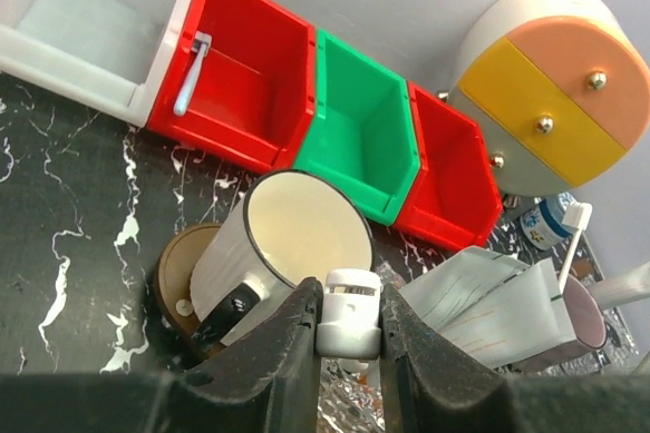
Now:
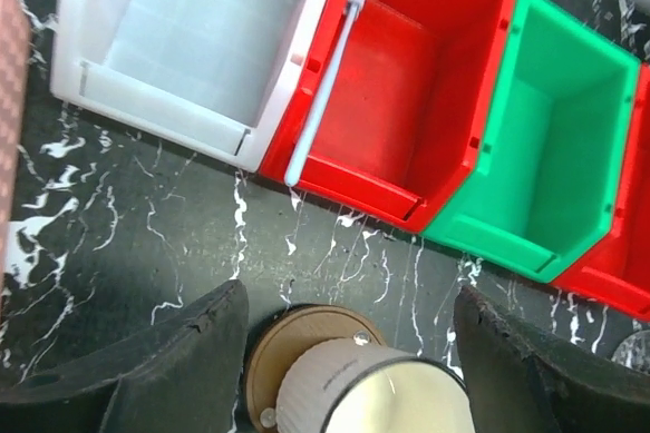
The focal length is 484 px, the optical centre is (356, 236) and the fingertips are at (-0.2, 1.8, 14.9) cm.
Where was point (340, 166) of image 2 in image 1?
[214, 119]
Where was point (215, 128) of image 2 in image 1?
[109, 83]
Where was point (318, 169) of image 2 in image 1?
[196, 122]
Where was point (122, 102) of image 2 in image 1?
[27, 59]
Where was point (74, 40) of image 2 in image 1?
out of view
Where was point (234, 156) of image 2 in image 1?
[126, 108]
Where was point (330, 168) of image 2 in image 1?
[206, 120]
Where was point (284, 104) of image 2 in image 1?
[168, 58]
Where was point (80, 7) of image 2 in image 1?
out of view
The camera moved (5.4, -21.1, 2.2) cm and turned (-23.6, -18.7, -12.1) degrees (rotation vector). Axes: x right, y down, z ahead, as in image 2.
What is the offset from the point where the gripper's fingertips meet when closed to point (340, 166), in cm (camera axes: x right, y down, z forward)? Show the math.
In image 1: (214, 119)
Lens distortion: small
Corrected for the turn = (214, 119) rotated by (23.6, 18.7, 12.1) degrees = (421, -139)
Shift in y = -139 - 166 = -305 px
Pixels from centre = -139 - 236 = -375 px
Depth = (focal length · move down - pixels from centre · move ahead) / shift = (484 · (-21.1) - (-375) · 2.2) / (-305) = (-10212.4 - (-825)) / (-305) = -9387.4 / (-305) = 30.8 cm
Right of the camera = (x - centre x) · depth / focal length = (340 - 356) · 30.8 / 484 = -1.0 cm
Down from the camera = (y - centre y) · depth / focal length = (166 - 236) · 30.8 / 484 = -4.5 cm
From the fingertips = (right, down, depth) - fingertips = (-1.0, -4.5, 30.8) - (-0.2, 1.8, 14.9) = (-0.8, -6.3, 15.9) cm
Would the fingertips close on that exact spot? no
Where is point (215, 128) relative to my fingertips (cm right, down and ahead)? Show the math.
In image 1: (109, 83)
Lens distortion: small
Corrected for the turn = (109, 83) rotated by (23.6, 18.7, 12.1) degrees = (312, -196)
Shift in y = -196 - 128 = -324 px
Pixels from centre = -196 - 236 = -432 px
Depth = (focal length · move down - pixels from centre · move ahead) / shift = (484 · (-21.1) - (-432) · 2.2) / (-324) = (-10212.4 - (-950.4)) / (-324) = -9262 / (-324) = 28.6 cm
Right of the camera = (x - centre x) · depth / focal length = (215 - 356) · 28.6 / 484 = -8.3 cm
Down from the camera = (y - centre y) · depth / focal length = (128 - 236) · 28.6 / 484 = -6.4 cm
From the fingertips = (right, down, depth) - fingertips = (-8.3, -6.4, 28.6) - (-0.2, 1.8, 14.9) = (-8.1, -8.2, 13.7) cm
Would the fingertips close on that exact spot? no
